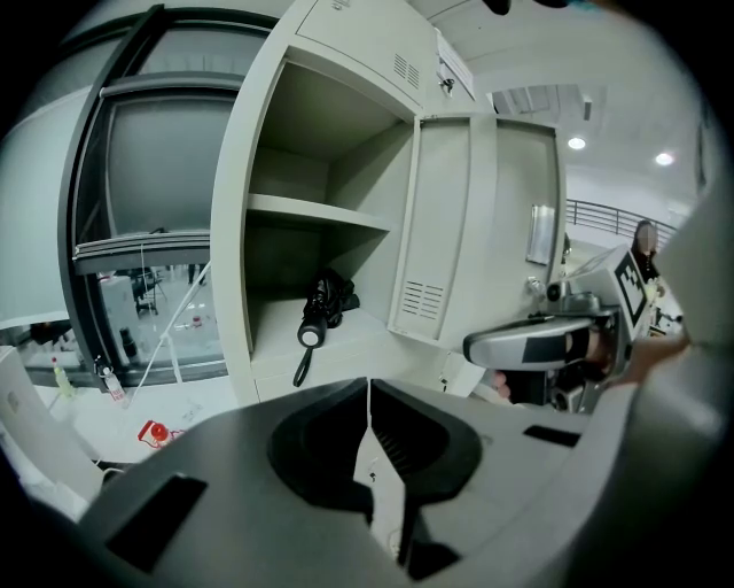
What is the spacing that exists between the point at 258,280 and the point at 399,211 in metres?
0.478

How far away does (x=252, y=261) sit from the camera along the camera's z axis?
48.9 centimetres

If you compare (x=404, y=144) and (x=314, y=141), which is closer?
(x=404, y=144)

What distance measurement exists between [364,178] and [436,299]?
34.5 centimetres

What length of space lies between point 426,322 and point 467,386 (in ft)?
3.122

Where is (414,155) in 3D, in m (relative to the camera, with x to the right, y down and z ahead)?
(0.085, -0.246, 0.254)

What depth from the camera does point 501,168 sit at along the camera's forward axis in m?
0.199

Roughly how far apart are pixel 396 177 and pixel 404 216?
0.092 meters

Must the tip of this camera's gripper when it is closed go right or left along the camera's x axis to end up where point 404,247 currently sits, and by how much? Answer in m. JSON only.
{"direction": "right", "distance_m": 0.058}

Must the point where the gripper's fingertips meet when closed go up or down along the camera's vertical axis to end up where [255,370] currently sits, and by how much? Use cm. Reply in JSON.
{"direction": "down", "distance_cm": 4.7}

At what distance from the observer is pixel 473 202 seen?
227mm

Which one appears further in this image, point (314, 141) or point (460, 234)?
point (314, 141)

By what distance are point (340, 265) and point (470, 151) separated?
41.7cm

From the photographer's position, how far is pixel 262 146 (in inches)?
15.32

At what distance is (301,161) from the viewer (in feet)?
1.584

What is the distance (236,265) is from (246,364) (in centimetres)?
12.4

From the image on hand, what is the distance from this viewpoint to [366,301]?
16.38 inches

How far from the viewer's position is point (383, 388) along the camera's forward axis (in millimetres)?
91

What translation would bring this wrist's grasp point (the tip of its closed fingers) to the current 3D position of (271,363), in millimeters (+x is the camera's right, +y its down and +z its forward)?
(-136, 40, 96)

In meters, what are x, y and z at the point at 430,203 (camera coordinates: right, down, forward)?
(0.111, -0.157, 0.272)

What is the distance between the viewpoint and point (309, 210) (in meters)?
0.235

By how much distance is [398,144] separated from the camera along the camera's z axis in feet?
0.962

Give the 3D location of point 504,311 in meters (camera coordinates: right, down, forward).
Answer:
(0.221, 0.029, 0.237)

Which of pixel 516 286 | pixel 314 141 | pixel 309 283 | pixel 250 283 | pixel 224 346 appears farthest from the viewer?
pixel 309 283

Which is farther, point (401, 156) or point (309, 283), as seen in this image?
point (309, 283)

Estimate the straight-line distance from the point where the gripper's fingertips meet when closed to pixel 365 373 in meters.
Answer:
0.244

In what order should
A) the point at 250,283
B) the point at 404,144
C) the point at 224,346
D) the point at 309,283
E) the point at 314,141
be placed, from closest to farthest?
the point at 224,346
the point at 404,144
the point at 314,141
the point at 250,283
the point at 309,283
